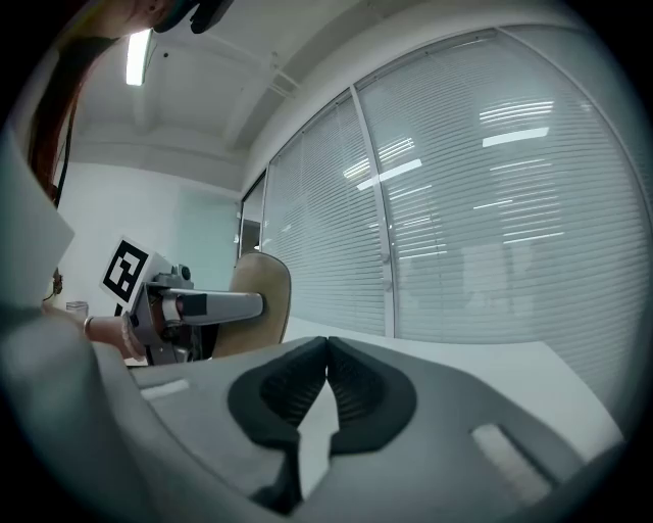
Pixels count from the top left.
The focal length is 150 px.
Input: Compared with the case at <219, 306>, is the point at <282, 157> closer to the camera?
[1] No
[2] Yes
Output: [1]
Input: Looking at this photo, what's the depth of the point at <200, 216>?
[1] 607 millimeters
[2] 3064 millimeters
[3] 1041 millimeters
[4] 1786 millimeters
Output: [4]
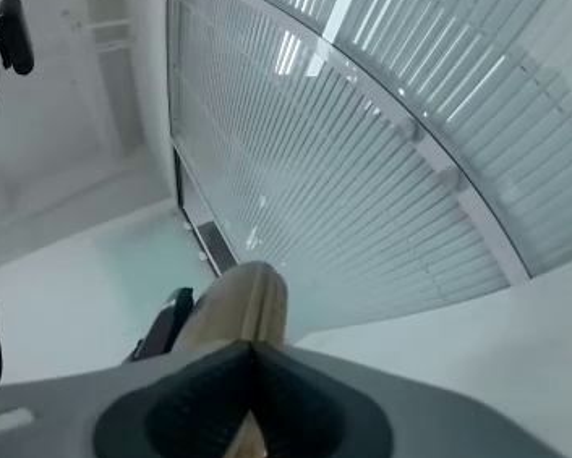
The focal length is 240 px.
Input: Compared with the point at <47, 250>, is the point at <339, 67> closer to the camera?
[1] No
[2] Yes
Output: [2]
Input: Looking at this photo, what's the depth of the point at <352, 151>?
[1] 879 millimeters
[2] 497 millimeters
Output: [2]
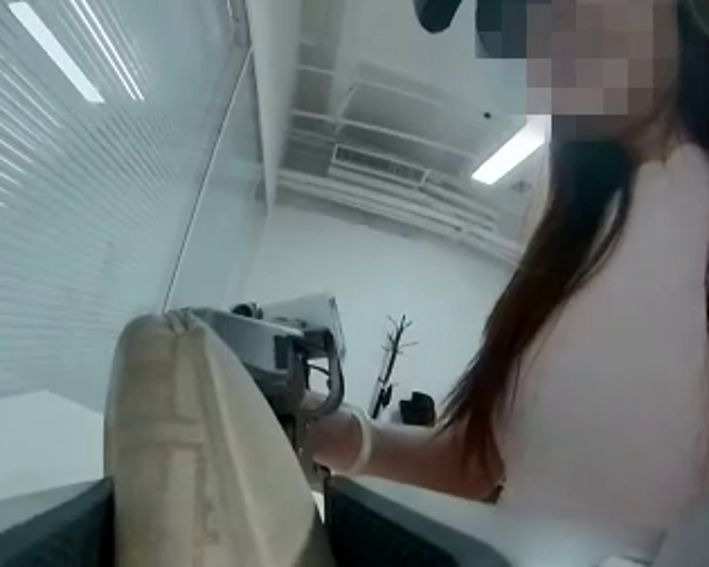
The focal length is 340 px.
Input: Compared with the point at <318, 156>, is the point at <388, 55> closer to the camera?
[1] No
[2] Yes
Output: [2]
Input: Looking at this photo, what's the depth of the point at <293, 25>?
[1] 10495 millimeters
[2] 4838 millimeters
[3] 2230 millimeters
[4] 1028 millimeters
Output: [3]
